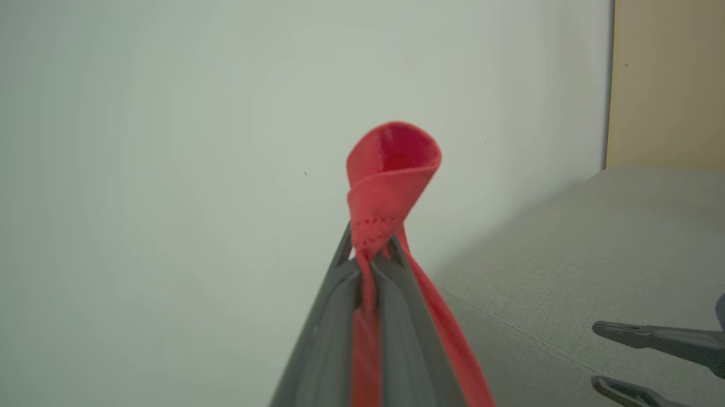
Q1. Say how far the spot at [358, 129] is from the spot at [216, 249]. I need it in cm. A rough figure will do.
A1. 35

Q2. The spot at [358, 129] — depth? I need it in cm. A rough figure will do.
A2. 59

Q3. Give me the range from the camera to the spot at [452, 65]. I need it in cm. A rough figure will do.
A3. 69

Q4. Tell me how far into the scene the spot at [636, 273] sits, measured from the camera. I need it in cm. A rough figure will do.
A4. 47

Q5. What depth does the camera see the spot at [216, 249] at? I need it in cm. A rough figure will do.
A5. 49

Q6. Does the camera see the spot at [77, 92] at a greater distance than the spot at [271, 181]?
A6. no

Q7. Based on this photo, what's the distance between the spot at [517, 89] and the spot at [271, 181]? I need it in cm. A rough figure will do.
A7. 77

